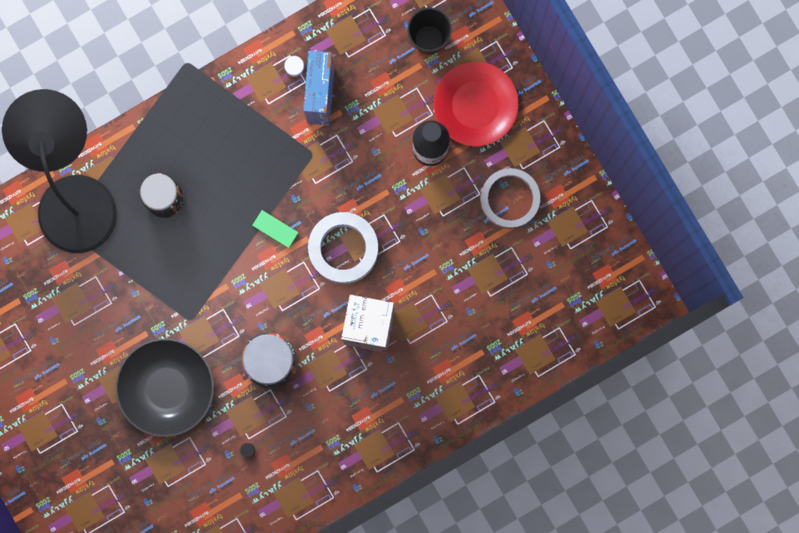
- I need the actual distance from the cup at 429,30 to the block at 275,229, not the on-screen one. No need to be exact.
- ~0.4 meters
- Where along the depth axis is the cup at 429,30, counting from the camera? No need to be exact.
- ~4.6 meters
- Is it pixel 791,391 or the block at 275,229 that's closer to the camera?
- The block at 275,229
